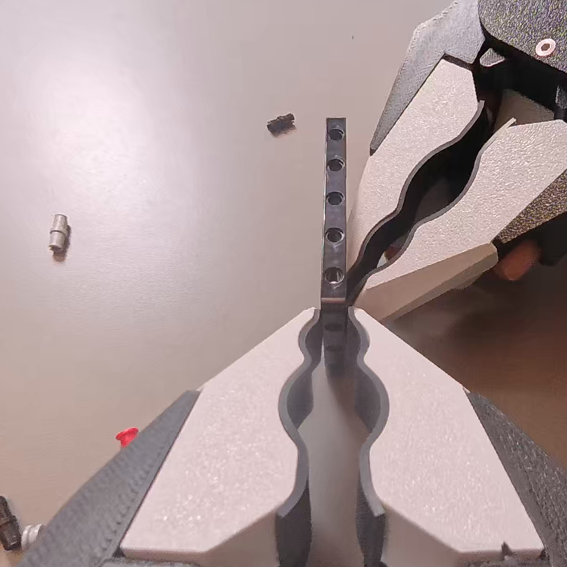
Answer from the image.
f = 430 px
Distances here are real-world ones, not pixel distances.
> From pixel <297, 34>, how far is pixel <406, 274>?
8.8 in.
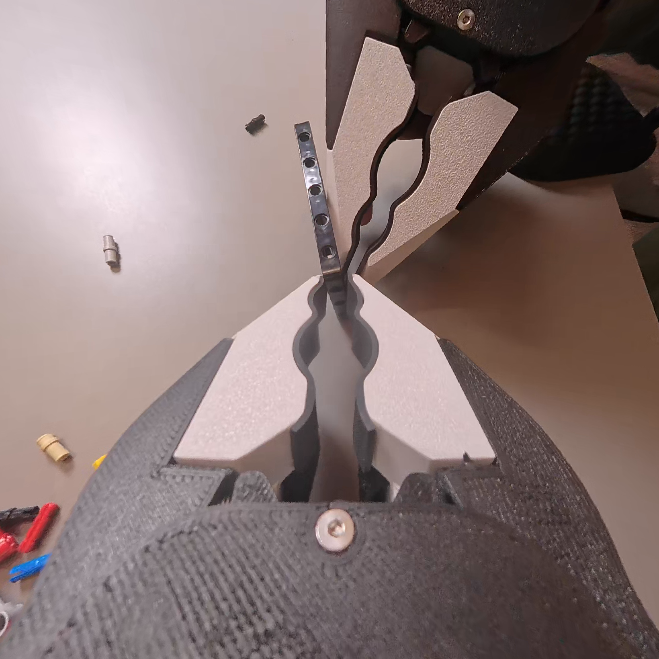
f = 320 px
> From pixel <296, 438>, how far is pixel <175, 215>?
6.5 in.
